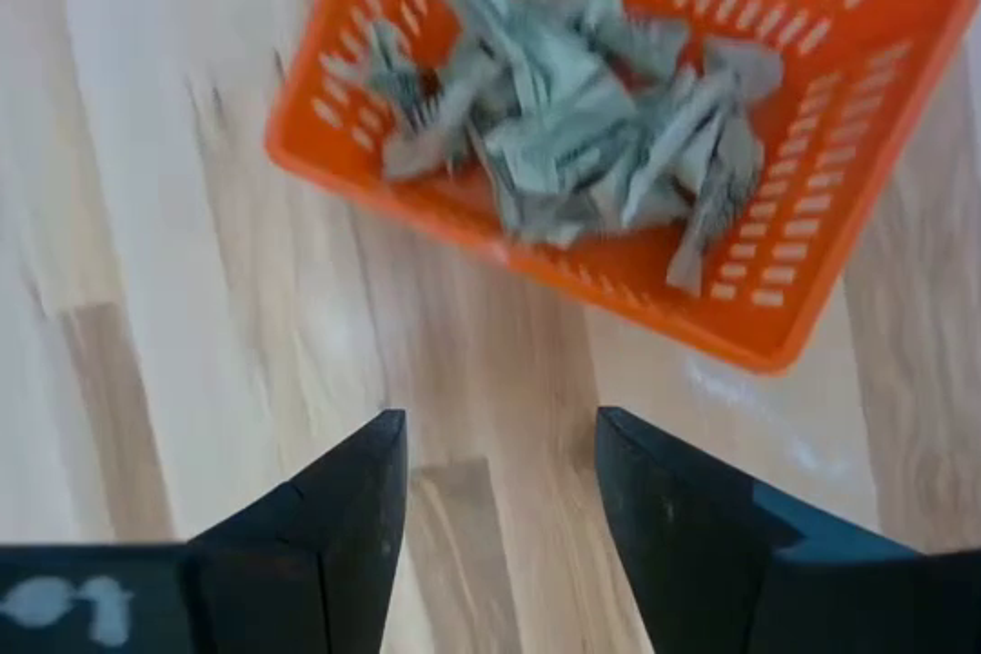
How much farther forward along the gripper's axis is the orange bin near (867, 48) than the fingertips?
86 millimetres.
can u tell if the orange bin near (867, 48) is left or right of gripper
Right.
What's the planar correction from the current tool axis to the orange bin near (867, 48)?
107 millimetres to the right, 75 millimetres up.
